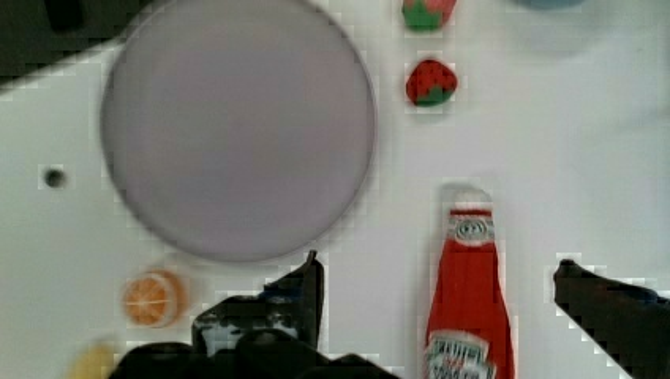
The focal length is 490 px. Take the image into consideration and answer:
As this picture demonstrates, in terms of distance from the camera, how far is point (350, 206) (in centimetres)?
40.6

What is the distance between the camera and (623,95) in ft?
1.33

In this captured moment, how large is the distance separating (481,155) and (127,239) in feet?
0.99

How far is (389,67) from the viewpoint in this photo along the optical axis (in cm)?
39.5

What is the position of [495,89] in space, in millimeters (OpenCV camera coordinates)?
(126, -77, 399)

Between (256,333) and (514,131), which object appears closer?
(256,333)

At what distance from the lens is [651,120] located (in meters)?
0.41

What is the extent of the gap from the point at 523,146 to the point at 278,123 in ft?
0.67

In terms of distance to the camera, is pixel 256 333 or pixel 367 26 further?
pixel 367 26

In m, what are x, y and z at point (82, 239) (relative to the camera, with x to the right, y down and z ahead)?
(-0.212, 0.046, 0.403)

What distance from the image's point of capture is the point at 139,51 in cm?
38.1

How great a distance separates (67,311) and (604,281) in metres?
0.41

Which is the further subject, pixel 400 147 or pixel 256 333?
pixel 400 147

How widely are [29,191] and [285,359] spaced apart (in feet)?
1.27

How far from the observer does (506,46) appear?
39.5 centimetres

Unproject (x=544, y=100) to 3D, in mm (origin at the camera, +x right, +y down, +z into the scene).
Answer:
(168, -69, 404)

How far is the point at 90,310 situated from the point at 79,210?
0.08 metres

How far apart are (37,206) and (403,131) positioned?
30.5 centimetres

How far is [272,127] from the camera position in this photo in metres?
0.39

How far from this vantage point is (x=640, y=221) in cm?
42.1

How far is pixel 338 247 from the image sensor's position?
1.344 feet
